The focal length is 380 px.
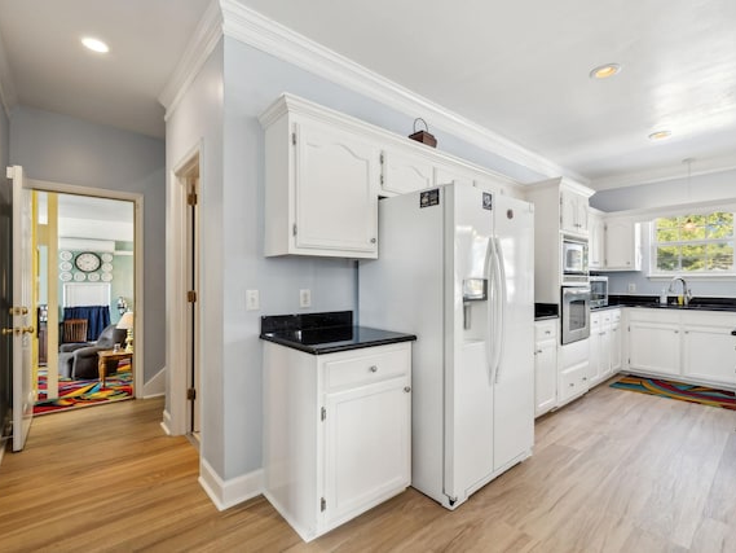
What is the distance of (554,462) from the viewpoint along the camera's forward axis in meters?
2.54

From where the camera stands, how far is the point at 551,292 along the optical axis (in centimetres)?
359

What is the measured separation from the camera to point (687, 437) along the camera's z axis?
9.45 ft

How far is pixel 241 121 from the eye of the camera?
223 centimetres

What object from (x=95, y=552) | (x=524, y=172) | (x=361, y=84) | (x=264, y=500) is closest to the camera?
(x=95, y=552)

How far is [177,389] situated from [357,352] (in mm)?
1936

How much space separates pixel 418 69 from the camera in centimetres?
273

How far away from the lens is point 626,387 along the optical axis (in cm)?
420

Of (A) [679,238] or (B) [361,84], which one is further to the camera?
(A) [679,238]

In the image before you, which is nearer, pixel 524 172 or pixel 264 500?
pixel 264 500

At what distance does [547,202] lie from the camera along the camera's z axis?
3738 mm

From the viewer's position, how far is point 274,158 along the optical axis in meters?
2.20

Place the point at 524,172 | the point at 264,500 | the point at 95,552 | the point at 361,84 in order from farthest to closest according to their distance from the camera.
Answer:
the point at 524,172
the point at 361,84
the point at 264,500
the point at 95,552

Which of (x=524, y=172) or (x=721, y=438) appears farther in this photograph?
(x=524, y=172)

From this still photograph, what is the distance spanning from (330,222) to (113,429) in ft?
8.78

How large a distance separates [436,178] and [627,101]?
1.85 m

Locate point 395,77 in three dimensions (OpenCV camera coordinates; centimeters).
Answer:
(21, -147, 282)

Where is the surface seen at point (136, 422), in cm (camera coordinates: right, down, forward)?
(-200, 126, 338)

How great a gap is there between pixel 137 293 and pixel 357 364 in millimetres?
3042

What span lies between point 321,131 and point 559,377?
3.02m

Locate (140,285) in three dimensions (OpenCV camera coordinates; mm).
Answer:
(-2287, 90, 3943)

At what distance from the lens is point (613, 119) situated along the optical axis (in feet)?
11.6

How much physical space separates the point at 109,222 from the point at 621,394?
352 inches
